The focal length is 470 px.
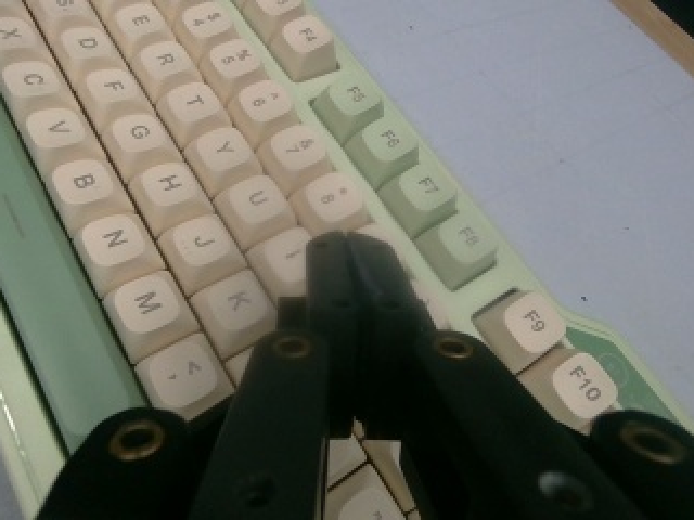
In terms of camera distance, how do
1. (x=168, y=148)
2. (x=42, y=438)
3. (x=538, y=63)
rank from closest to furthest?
(x=42, y=438) < (x=168, y=148) < (x=538, y=63)

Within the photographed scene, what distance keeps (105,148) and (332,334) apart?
3.67 inches

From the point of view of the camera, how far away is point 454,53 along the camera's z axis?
0.804ft

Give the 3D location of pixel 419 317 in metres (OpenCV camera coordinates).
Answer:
(0.012, 0.010, 0.083)

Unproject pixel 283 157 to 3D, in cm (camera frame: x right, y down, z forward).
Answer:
(-1.9, -3.0, 13.4)

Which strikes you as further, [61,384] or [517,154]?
[517,154]

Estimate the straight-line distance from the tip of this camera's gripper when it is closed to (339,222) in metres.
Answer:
0.024

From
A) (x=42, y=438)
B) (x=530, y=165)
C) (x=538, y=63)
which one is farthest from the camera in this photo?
(x=538, y=63)

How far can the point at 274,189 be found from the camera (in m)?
0.130

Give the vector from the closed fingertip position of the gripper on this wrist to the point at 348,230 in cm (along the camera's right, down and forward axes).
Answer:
(0.1, -1.4, 1.6)

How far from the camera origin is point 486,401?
0.063 metres

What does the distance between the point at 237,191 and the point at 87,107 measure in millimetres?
51

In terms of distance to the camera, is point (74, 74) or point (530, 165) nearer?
point (74, 74)

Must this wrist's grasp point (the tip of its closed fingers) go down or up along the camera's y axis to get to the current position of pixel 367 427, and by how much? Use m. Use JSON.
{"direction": "down", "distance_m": 0.023}

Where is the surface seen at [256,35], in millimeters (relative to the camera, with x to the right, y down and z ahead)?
(-31, -78, 162)

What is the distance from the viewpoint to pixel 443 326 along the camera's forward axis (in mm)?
121

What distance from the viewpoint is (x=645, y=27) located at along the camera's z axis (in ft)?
1.112

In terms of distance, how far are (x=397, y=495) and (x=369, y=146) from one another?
0.094 m

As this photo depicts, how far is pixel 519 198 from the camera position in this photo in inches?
8.21

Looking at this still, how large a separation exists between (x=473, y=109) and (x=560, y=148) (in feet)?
0.151

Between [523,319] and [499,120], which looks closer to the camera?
[523,319]

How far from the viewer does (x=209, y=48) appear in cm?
14.7

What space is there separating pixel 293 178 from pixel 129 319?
2.30 inches

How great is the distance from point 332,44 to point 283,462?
0.141 meters

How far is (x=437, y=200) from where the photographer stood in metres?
0.138

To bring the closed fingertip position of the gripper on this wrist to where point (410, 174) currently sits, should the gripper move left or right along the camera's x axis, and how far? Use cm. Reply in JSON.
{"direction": "right", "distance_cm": 1.9}

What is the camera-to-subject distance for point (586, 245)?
0.207 metres
